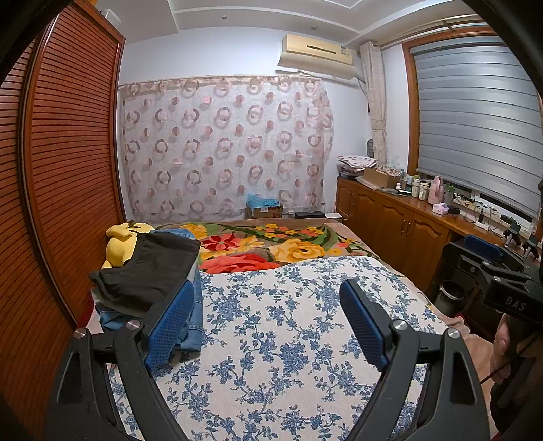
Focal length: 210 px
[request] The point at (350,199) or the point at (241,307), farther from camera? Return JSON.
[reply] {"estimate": "point at (350,199)"}
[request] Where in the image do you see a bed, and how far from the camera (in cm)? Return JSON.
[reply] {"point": [288, 326], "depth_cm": 35.1}
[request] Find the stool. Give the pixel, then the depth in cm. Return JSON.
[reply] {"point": null, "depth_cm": null}
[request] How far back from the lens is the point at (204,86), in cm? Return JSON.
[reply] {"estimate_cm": 159.2}
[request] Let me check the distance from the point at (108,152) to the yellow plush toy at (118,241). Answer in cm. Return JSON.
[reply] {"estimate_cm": 49.6}
